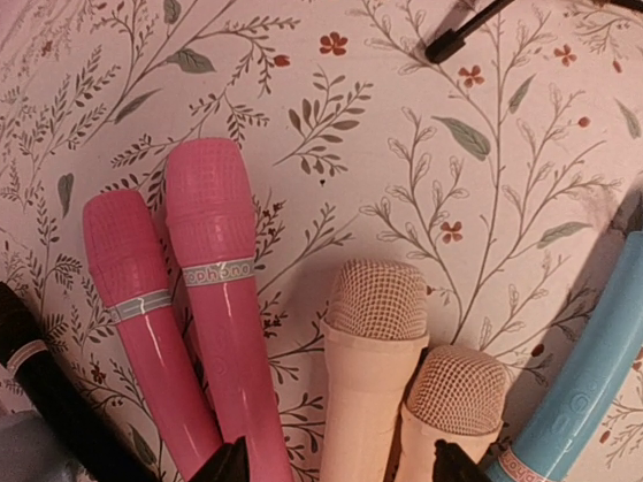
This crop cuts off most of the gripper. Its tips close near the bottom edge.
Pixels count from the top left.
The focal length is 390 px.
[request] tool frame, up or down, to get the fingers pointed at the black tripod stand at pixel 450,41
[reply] up
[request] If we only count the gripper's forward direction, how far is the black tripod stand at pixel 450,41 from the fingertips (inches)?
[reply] 6.0
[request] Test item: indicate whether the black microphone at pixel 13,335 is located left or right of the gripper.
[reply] left
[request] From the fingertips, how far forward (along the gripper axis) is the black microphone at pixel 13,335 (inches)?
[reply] 4.0
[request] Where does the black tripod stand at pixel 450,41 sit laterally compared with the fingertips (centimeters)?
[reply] 5.9 to the right
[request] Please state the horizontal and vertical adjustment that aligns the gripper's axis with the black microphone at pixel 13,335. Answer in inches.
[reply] 9.0 to the left / 1.9 down
